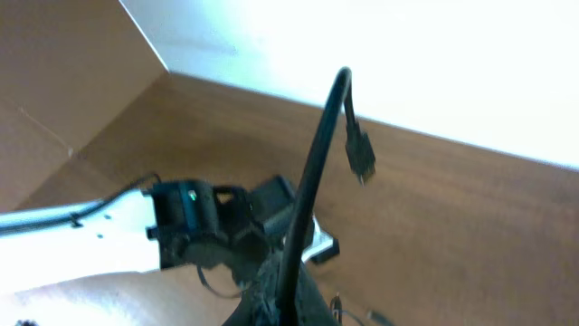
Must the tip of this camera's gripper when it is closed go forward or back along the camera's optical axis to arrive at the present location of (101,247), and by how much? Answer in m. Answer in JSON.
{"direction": "forward", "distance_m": 0.141}

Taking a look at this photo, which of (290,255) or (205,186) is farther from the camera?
(205,186)

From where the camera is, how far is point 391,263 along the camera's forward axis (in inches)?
19.29

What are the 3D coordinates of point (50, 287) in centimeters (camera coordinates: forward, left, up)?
(63.0, 51.3, -27.2)

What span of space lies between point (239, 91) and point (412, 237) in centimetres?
62.2

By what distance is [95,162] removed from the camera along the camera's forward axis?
0.85m

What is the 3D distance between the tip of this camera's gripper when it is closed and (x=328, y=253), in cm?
34.4

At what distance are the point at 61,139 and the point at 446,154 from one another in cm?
100.9

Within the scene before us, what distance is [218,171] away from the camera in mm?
709

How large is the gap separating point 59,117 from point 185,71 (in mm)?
396

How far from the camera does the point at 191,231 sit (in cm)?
26.0

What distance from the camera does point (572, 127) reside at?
46.7 centimetres

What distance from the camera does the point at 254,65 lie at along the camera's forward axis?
2.559 feet

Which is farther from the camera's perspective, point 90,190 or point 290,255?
point 90,190

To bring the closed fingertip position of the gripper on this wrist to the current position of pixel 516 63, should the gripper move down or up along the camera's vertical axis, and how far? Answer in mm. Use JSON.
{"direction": "up", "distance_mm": 184}

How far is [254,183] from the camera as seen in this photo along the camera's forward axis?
661 millimetres

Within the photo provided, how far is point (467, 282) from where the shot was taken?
446 mm

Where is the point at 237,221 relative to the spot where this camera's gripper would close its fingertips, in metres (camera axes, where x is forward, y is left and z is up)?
(0.212, 0.051, -0.027)

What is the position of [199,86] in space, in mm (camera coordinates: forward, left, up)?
(951, 284, 245)

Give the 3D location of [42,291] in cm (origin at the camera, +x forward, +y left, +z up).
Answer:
(62.9, 52.9, -27.9)

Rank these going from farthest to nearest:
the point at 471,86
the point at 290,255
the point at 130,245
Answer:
the point at 471,86
the point at 130,245
the point at 290,255

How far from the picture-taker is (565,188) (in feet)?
1.61

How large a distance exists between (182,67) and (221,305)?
785 millimetres

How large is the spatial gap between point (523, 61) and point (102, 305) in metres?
0.85

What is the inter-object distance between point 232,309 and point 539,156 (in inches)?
24.50

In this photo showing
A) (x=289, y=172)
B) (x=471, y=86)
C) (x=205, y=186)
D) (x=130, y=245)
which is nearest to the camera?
(x=130, y=245)

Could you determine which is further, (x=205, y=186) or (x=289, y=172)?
(x=289, y=172)
